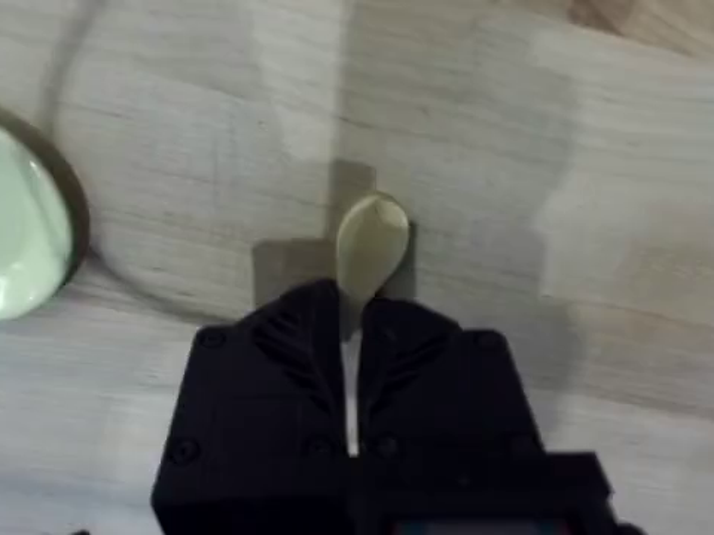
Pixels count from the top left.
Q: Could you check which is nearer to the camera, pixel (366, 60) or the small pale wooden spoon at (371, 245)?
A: pixel (366, 60)
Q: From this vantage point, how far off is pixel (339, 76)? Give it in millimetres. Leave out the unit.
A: 171
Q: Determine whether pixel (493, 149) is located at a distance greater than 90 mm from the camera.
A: yes
